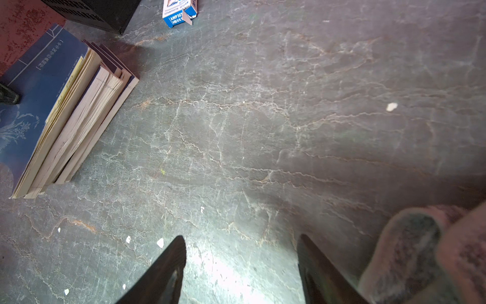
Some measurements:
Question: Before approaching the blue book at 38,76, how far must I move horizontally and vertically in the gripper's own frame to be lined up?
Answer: 22.1 centimeters left, 7.2 centimeters up

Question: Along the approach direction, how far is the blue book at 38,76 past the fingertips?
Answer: roughly 13.3 centimeters

